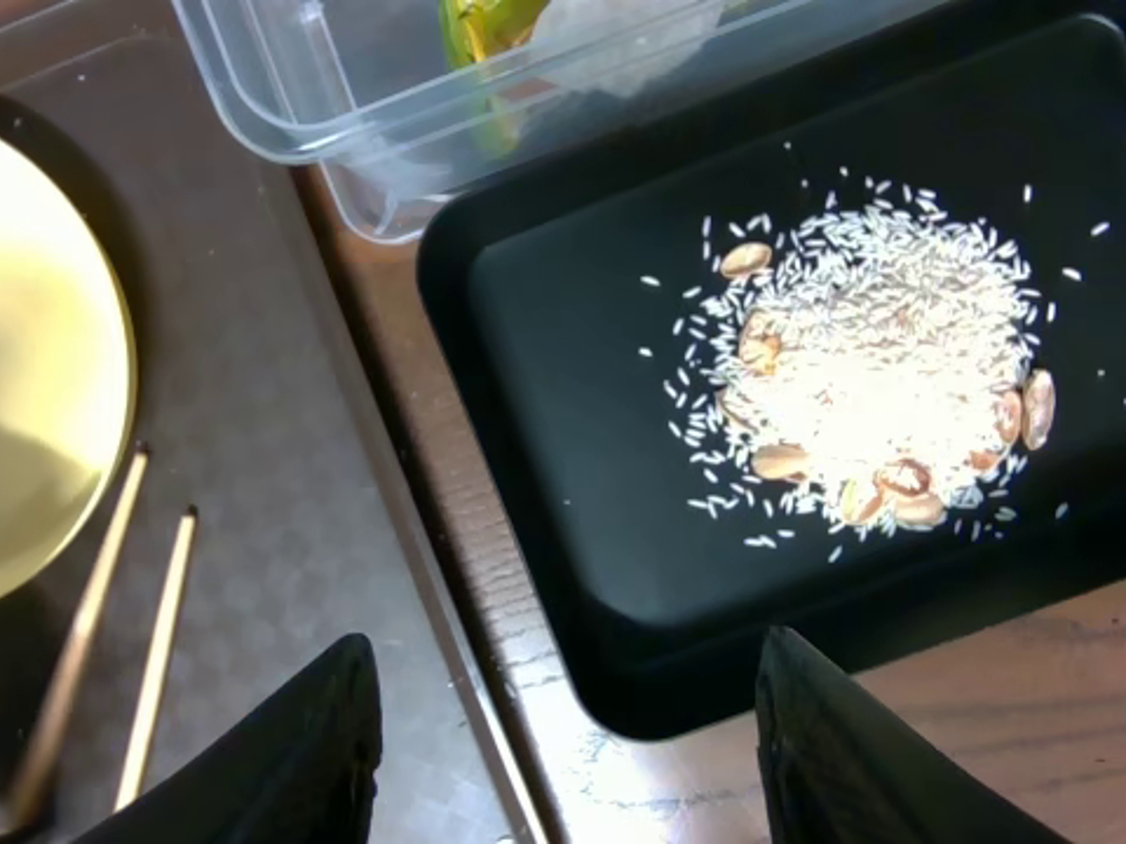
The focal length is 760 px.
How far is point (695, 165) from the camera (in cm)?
27.2
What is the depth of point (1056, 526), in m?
0.274
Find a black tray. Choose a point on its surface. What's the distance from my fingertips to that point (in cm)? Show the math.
Where the fingertips would meet: at (552, 698), depth ≈ 9.5 cm
Black tray: at (1120, 104), depth ≈ 26.7 cm
Ahead = object depth − fingertip depth = 26.7 − 9.5 = 17.2 cm
Right of the fingertips ≈ 20.1 cm
Down from the fingertips ≈ -14.6 cm
Straight-line distance = √(ahead² + right² + down²) = √(17.2² + 20.1² + (-14.6)²) = 30.2 cm
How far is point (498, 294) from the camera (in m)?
0.278
